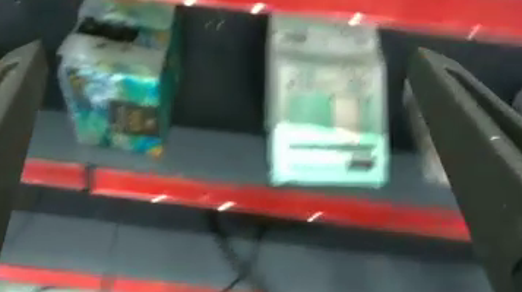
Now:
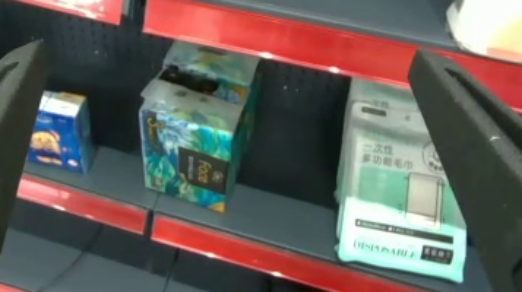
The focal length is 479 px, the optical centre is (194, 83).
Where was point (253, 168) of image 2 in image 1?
[185, 108]
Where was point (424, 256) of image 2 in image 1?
[352, 166]
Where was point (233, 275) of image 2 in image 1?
[180, 210]
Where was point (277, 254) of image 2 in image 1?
[218, 188]
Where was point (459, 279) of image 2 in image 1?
[385, 181]
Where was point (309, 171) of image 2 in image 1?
[239, 104]
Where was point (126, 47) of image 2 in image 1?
[38, 2]
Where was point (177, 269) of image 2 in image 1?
[125, 214]
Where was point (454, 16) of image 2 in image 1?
out of view
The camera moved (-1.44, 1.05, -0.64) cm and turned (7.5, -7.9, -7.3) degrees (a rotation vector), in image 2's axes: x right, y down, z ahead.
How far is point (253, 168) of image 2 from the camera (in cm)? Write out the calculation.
In image 1: (185, 108)
Lens distortion: small
Corrected for the turn = (185, 108) rotated by (-7.5, 7.9, 7.3) degrees = (244, 175)
Disparity in x = 244 − 253 = -9 px, too small to triangulate
Estimated depth ≈ 78.1 cm
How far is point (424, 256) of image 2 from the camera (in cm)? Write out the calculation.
In image 1: (352, 166)
Lens distortion: small
Corrected for the turn = (352, 166) rotated by (-7.5, 7.9, 7.3) degrees = (419, 265)
Disparity in y = 265 − 256 = 9 px, too small to triangulate
Estimated depth ≈ 65.9 cm
